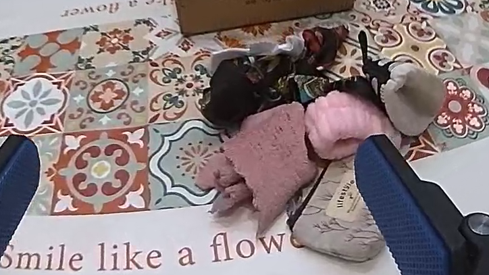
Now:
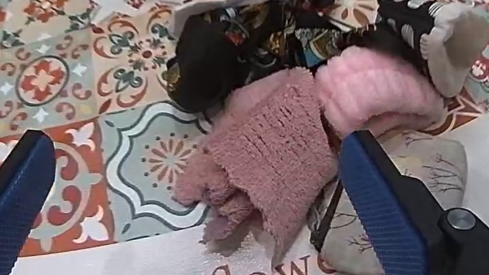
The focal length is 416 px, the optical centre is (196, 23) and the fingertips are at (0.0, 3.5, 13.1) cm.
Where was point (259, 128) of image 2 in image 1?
[259, 138]
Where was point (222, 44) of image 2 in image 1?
[242, 81]
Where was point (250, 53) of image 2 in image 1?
[263, 90]
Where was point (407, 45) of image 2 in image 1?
[374, 92]
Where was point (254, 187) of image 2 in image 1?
[250, 175]
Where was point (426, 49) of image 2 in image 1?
[383, 95]
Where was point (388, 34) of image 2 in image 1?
[363, 84]
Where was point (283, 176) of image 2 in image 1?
[271, 173]
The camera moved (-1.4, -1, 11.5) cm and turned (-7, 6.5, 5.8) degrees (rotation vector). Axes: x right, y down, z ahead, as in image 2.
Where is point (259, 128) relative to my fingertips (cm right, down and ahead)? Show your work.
Same point in image 1: (259, 138)
Lens distortion: small
Without the rotation = (259, 138) rotated by (7, -6.5, -5.8) degrees = (219, 80)
Shift in y = 80 - 128 = -48 px
Pixels from centre = 80 - 23 = 57 px
Depth = (focal length * move down - pixels from centre * move ahead) / shift = (416 * (-1) - 57 * 11.5) / (-48) = (-416 - 655.5) / (-48) = -1071.5 / (-48) = 22.3 cm
Right of the camera ≈ 3.5 cm
Down from the camera ≈ 5.8 cm
From the fingertips = (right, down, depth) - fingertips = (3.5, 5.8, 22.3) - (0.0, 3.5, 13.1) = (3.5, 2.3, 9.2) cm
Between the fingers? no
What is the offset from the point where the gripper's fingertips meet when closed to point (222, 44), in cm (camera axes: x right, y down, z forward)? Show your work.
Same point in image 1: (242, 81)
Lens distortion: too large to triangulate
Depth ≈ 26.5 cm
Right of the camera = (x - centre x) * depth / focal length = (222 - 196) * 26.5 / 416 = 1.7 cm
Down from the camera = (y - centre y) * depth / focal length = (44 - 23) * 26.5 / 416 = 1.3 cm
From the fingertips = (right, down, depth) - fingertips = (1.7, 1.3, 26.5) - (0.0, 3.5, 13.1) = (1.7, -2.2, 13.4) cm
Between the fingers? no
